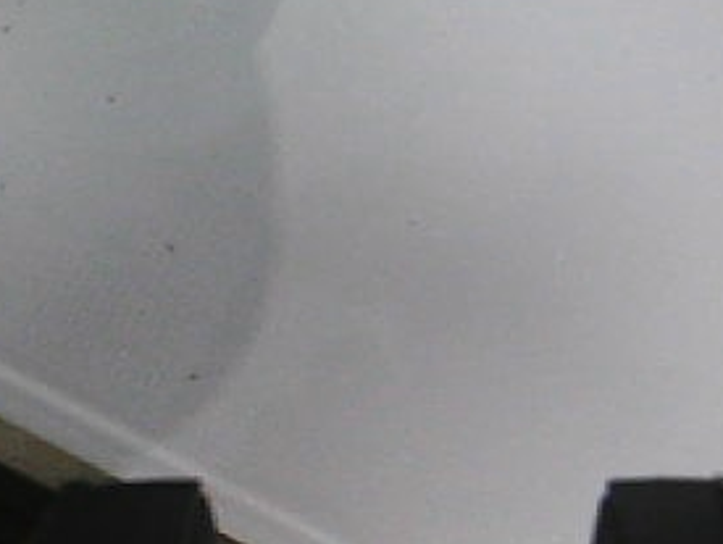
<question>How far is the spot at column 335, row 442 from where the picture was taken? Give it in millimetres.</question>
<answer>Somewhere near 284 mm.</answer>
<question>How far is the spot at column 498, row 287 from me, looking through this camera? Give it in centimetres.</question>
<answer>The depth is 28.9 cm.</answer>
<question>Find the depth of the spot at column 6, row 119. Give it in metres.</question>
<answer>The camera is 0.290 m from the spot at column 6, row 119.</answer>
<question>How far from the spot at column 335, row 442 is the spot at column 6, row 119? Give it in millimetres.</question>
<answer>Best guess: 103 mm.</answer>
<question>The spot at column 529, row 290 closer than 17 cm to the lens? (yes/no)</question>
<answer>No.</answer>
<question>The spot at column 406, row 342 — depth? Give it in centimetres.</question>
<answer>Around 28.7 cm.</answer>
